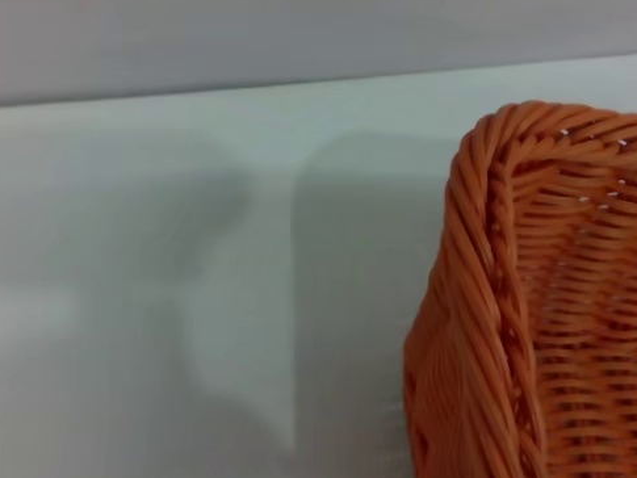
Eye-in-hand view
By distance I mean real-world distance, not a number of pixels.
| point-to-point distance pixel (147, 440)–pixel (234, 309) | 0.05 metres |
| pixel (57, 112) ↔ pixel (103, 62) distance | 0.03 metres |
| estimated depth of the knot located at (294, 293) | Not in the image |
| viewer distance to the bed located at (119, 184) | Can't see any bed |
